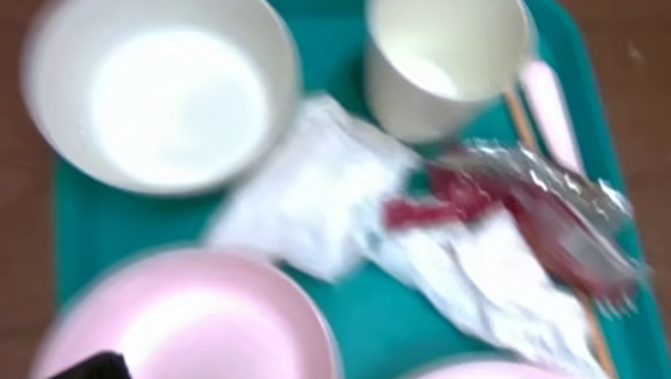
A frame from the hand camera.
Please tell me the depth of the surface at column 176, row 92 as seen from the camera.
Around 32.2 cm.
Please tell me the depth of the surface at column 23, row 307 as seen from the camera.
Around 29.5 cm.
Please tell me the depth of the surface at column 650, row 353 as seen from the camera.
Around 30.0 cm.
